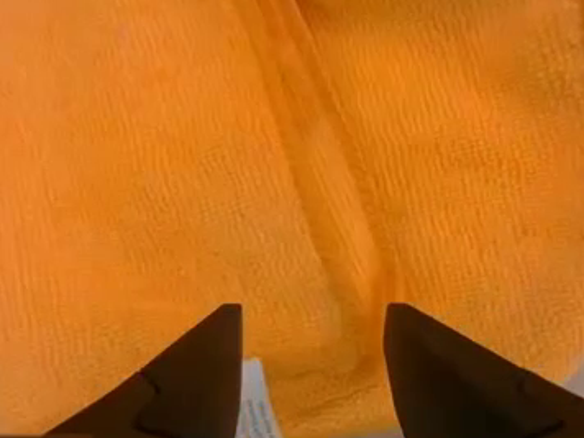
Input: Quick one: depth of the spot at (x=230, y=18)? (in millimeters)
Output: 153
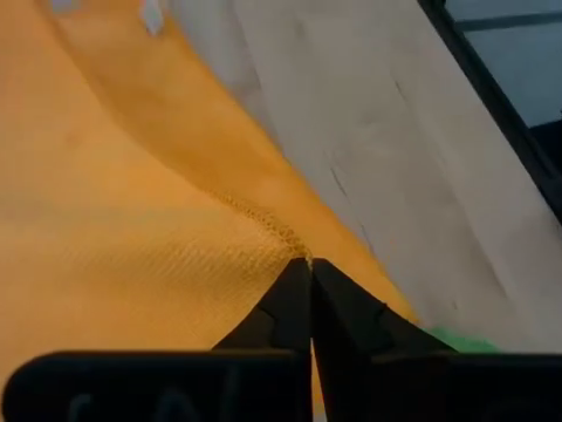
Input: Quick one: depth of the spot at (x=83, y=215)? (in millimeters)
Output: 180
